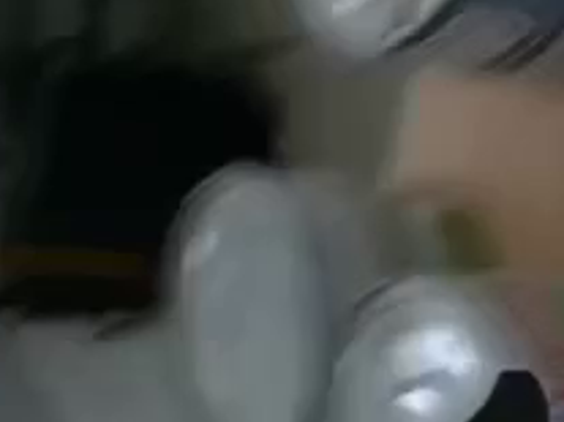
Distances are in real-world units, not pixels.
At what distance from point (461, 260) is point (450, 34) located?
0.078 m

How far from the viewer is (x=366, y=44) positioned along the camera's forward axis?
0.202 metres

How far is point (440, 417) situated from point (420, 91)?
0.134 m

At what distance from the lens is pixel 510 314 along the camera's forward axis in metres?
0.169

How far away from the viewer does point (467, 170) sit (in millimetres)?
267

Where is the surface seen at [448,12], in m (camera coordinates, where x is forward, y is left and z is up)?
(0.181, -0.034, 0.041)

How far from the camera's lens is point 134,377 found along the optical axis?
2.923m

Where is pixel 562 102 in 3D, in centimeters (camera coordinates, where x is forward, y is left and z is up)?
(23.4, -7.6, 3.0)

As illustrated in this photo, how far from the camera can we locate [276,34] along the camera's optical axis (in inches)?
86.51

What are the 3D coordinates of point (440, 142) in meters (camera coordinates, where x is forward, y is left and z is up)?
(0.277, -0.050, 0.022)

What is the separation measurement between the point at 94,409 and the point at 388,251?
3.129m

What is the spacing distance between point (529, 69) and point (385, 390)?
0.085 meters

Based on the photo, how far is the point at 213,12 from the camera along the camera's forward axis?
2.472 m

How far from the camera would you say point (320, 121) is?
2.036 m

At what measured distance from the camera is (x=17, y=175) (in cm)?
222.3

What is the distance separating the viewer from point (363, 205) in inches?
9.58

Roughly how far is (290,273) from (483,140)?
7.4 centimetres
